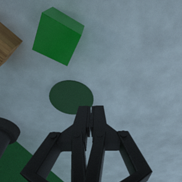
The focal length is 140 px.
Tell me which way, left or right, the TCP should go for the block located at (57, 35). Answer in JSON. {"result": "left"}
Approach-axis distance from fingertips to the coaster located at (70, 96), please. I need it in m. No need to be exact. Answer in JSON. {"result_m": 0.13}
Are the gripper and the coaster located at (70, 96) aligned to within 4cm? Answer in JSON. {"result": false}
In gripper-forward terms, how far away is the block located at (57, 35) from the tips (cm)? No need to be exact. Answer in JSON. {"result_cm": 9}
